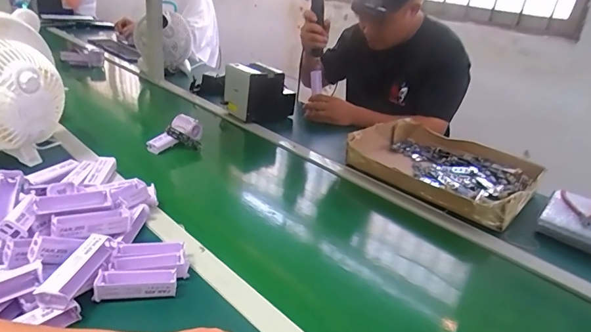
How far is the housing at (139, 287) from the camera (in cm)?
53.1
